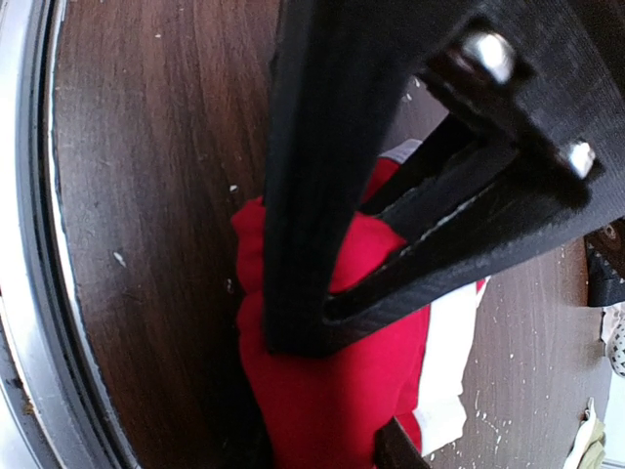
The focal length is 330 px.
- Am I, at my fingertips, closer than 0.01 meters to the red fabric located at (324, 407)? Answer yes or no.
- No
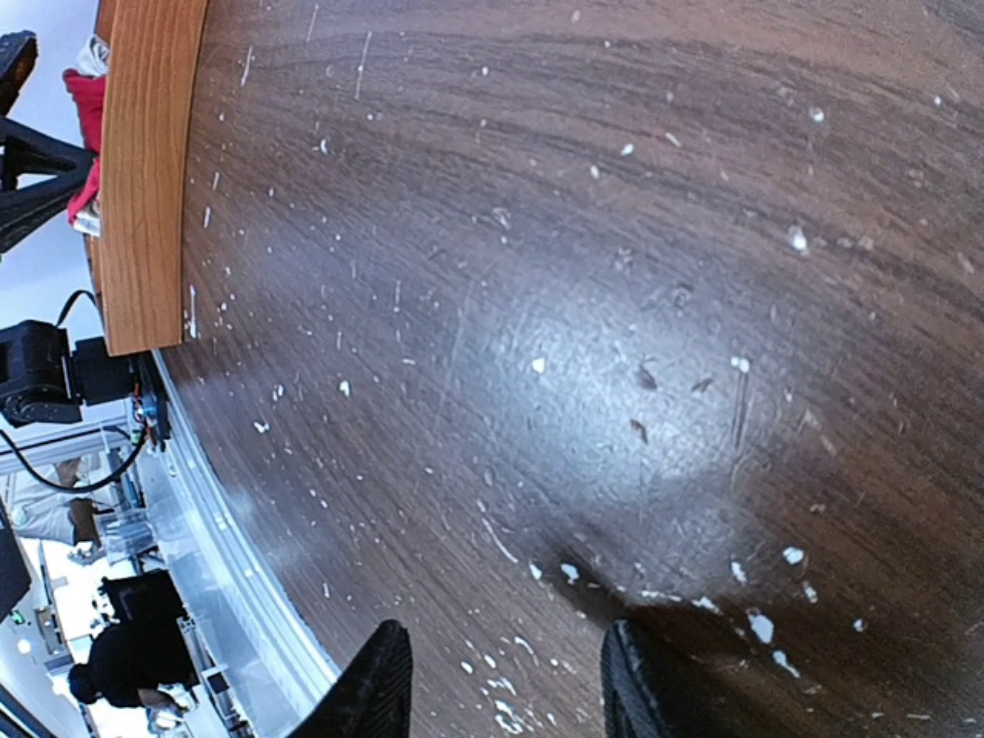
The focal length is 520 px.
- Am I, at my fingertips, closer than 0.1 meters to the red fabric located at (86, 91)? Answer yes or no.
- No
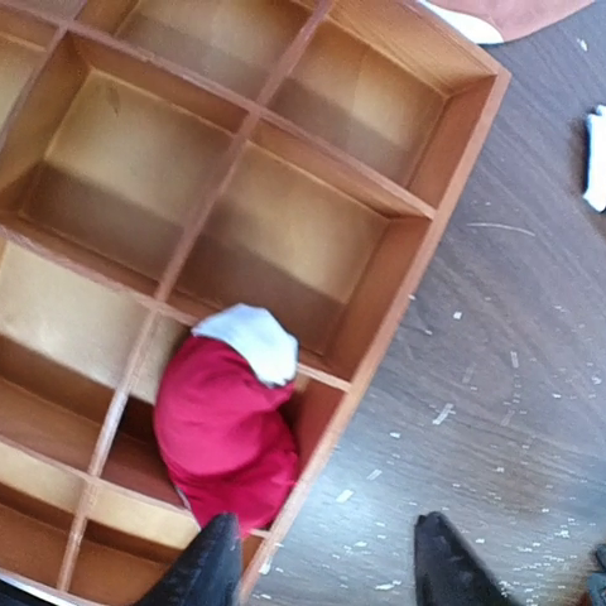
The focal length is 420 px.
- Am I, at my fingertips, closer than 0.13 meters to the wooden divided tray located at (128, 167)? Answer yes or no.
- No
